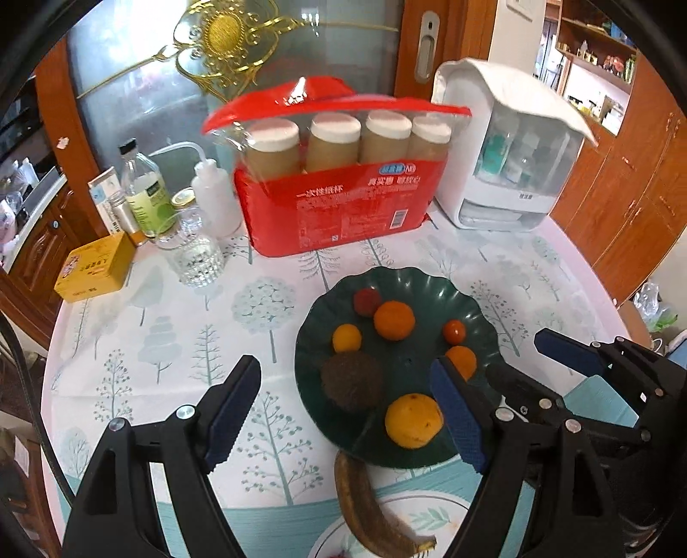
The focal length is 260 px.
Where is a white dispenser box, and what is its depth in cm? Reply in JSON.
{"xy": [511, 150], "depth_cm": 32.5}
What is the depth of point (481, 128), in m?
0.28
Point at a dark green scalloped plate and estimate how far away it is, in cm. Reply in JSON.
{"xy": [434, 286], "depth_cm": 33.3}
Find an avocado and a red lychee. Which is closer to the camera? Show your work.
Avocado: at (352, 380), depth: about 22.1 cm
Red lychee: at (366, 301), depth: about 30.6 cm
Comparison: 22.1 < 30.6
Closer: avocado
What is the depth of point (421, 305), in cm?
32.7
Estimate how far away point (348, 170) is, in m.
0.27
